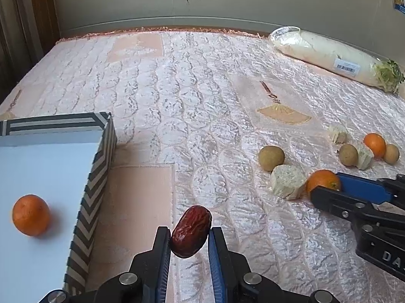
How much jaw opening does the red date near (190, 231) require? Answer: 1.7 cm
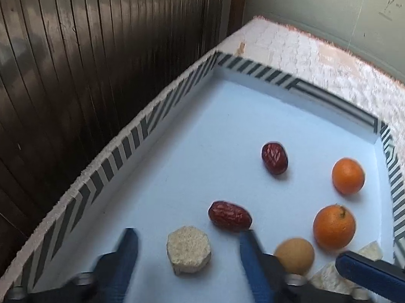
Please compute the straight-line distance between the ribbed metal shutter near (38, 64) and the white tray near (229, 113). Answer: 20.9 cm
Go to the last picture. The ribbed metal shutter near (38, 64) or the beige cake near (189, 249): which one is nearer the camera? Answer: the beige cake
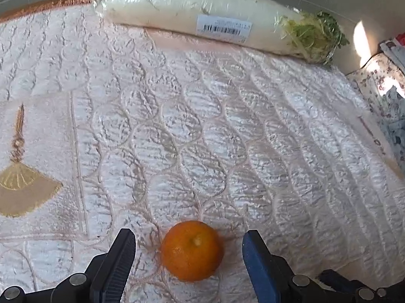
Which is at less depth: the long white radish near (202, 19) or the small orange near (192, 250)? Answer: the small orange
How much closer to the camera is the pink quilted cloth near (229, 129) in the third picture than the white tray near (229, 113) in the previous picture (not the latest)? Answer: 3.6 cm
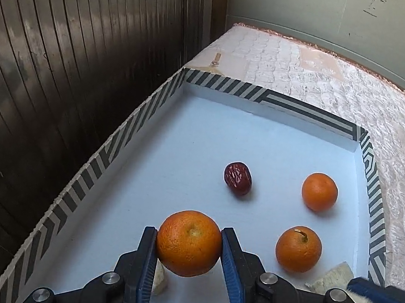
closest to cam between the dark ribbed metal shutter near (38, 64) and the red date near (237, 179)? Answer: the red date
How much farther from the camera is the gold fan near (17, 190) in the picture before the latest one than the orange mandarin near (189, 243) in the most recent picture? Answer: 3.1 cm
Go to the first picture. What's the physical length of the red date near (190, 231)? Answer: 2.9 cm
